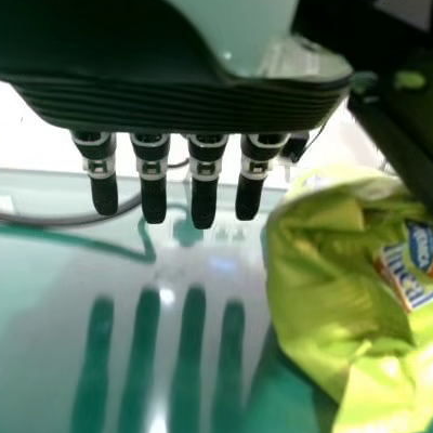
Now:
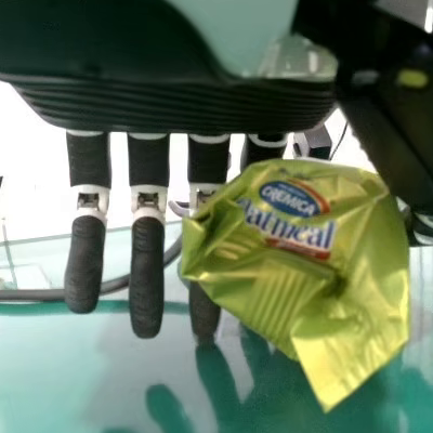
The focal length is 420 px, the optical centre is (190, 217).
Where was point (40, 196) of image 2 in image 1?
[25, 130]
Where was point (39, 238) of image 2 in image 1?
[16, 170]
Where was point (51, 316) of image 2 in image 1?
[12, 239]
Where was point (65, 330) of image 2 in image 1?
[22, 253]
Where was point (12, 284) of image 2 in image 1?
out of view
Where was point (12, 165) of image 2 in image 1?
[5, 95]
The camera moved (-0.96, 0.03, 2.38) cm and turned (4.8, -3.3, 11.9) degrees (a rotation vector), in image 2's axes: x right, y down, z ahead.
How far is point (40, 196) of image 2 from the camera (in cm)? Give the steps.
Match in image 1: (25, 130)
Lens distortion: too large to triangulate
Depth by eye ≈ 49.8 cm
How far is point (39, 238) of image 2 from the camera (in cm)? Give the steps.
Match in image 1: (16, 170)
Lens distortion: too large to triangulate
Depth by eye ≈ 45.8 cm
